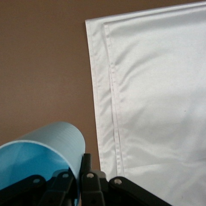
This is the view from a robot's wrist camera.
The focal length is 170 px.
The distance from the camera to the blue cup @ [39, 163] comes out to 18.6 cm.
The scene depth at the surface at [122, 16] is 39.8 cm.
From the lens, the surface at [149, 25] is about 39.6 cm away.
From where the picture was taken, the surface at [89, 8] is about 40.1 cm away.
From where the picture was taken, the surface at [65, 41] is about 40.6 cm away.
Along the camera's viewing axis, the surface at [124, 26] is 39.7 cm out.
